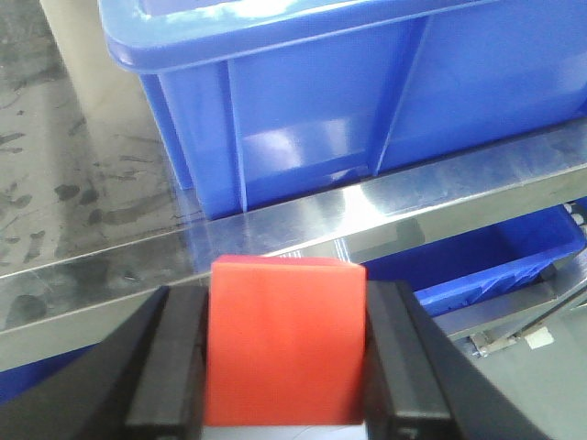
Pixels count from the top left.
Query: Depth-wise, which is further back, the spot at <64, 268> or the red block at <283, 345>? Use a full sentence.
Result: Between the spot at <64, 268> and the red block at <283, 345>, the greater distance from the camera belongs to the spot at <64, 268>.
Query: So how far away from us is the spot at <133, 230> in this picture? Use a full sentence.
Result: Measured from the camera, the spot at <133, 230> is 316 mm away.
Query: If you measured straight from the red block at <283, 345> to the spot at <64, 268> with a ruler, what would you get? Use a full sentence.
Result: Measured point to point, the red block at <283, 345> and the spot at <64, 268> are 229 mm apart.
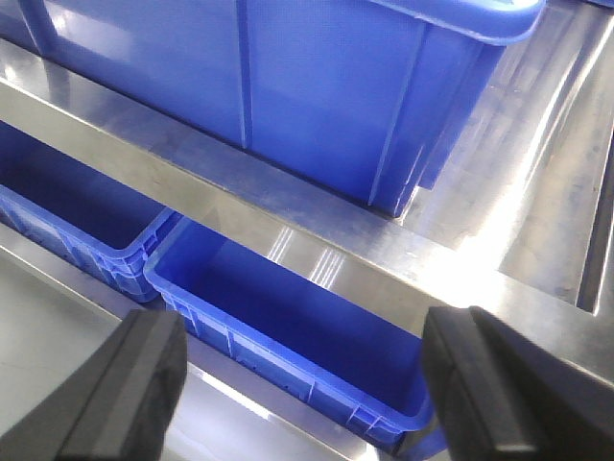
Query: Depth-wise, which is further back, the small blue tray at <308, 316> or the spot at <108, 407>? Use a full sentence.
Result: Between the small blue tray at <308, 316> and the spot at <108, 407>, the greater distance from the camera belongs to the small blue tray at <308, 316>.
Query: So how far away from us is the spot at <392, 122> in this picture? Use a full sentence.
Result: Measured from the camera, the spot at <392, 122> is 264 mm away.
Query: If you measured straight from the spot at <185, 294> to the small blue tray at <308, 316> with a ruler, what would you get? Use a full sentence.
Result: Measured point to point, the spot at <185, 294> and the small blue tray at <308, 316> are 234 mm apart.
